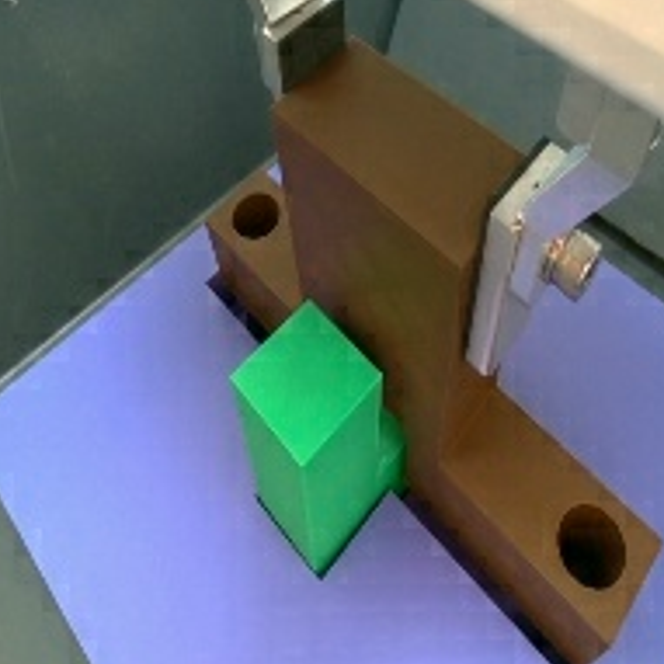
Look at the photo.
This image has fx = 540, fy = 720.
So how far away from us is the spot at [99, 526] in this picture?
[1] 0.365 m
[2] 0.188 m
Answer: [2] 0.188 m
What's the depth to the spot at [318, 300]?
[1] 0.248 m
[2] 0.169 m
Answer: [2] 0.169 m
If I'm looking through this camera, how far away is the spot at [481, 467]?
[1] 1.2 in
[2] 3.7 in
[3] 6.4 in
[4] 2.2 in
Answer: [3] 6.4 in
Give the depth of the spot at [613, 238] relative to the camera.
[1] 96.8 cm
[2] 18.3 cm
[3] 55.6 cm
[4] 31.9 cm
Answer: [4] 31.9 cm
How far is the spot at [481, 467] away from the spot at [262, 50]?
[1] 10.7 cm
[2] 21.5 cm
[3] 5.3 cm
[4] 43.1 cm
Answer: [1] 10.7 cm
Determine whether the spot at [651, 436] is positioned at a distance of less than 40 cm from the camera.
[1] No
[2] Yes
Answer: [2] Yes
